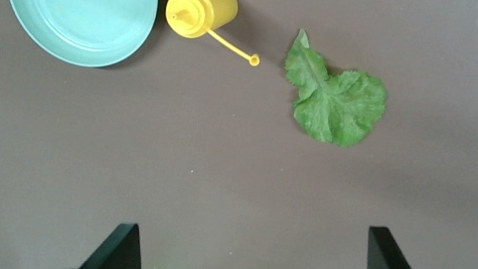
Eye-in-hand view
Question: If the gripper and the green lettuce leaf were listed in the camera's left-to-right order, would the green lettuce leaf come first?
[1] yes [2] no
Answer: [2] no

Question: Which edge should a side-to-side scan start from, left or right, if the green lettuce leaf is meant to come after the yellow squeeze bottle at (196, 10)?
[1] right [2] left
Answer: [2] left

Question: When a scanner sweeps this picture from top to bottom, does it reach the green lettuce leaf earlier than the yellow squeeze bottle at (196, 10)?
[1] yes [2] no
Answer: [2] no

